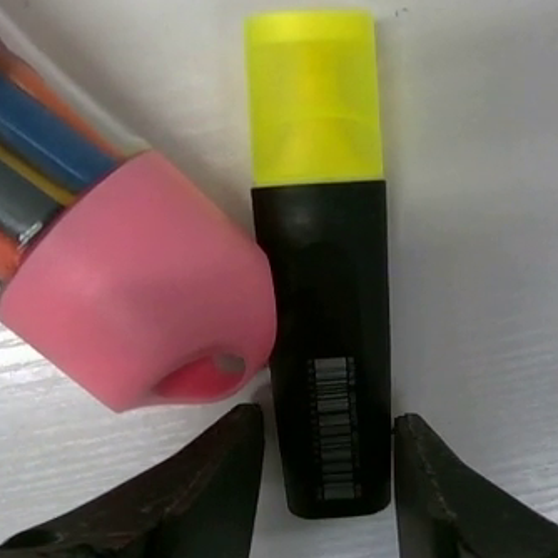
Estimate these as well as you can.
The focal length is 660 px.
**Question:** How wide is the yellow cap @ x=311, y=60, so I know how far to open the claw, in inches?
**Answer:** The yellow cap @ x=311, y=60 is roughly 1.0 in across.

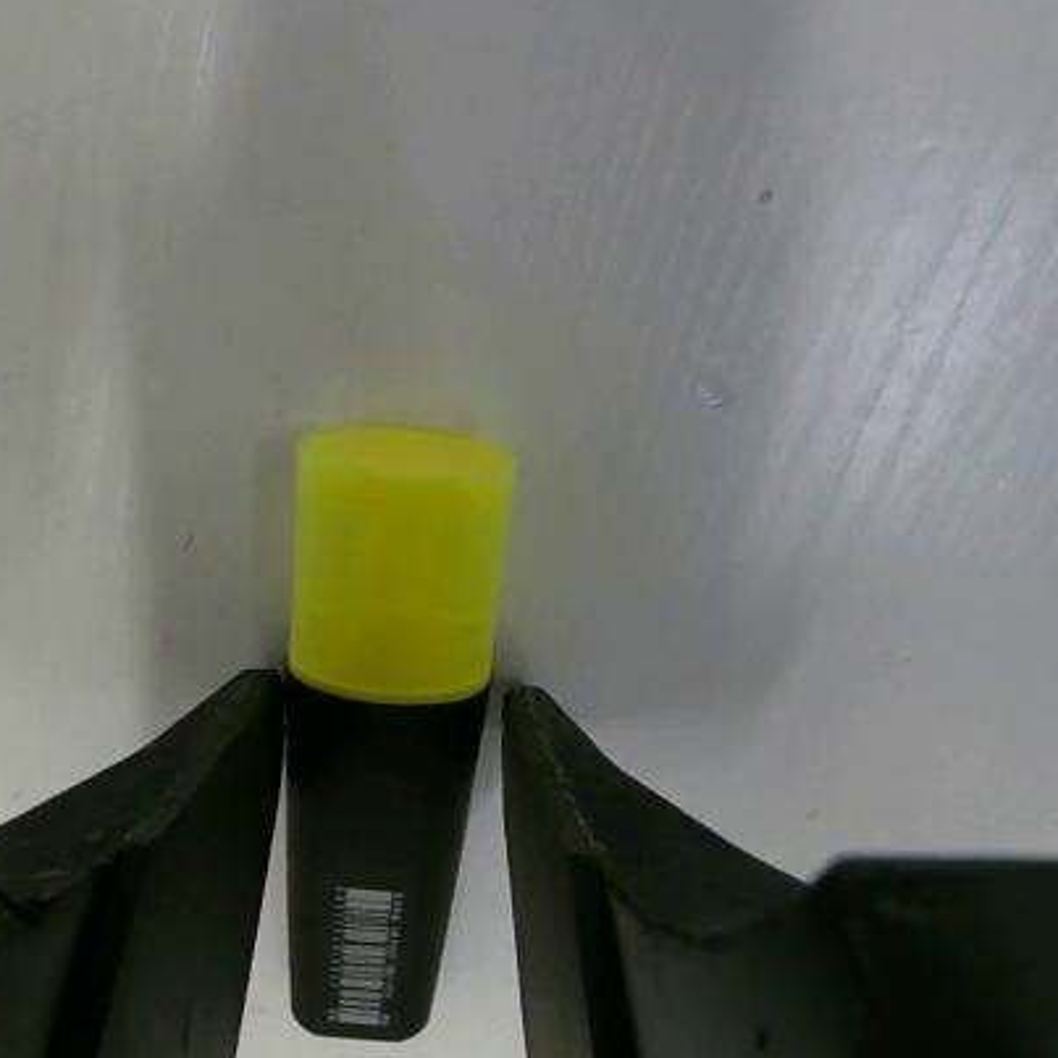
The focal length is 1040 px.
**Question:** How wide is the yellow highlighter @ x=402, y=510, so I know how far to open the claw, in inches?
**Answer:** The yellow highlighter @ x=402, y=510 is roughly 1.0 in across.

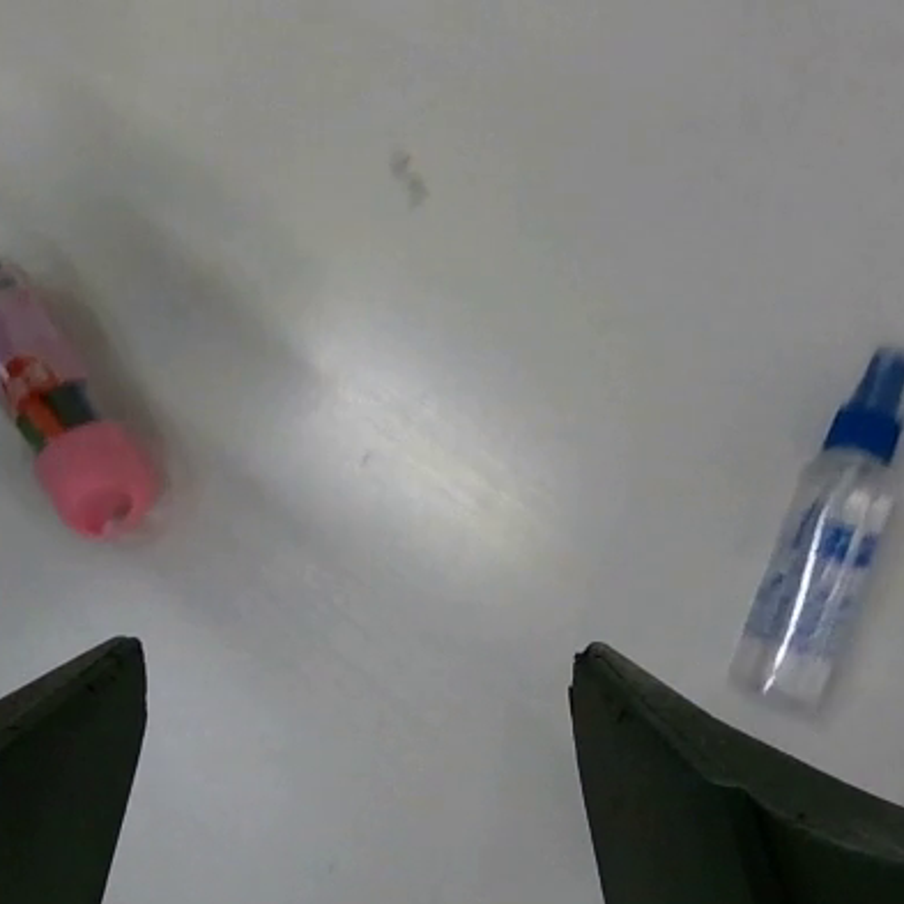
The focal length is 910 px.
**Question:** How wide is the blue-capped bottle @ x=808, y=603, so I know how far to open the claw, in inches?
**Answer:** The blue-capped bottle @ x=808, y=603 is roughly 1.2 in across.

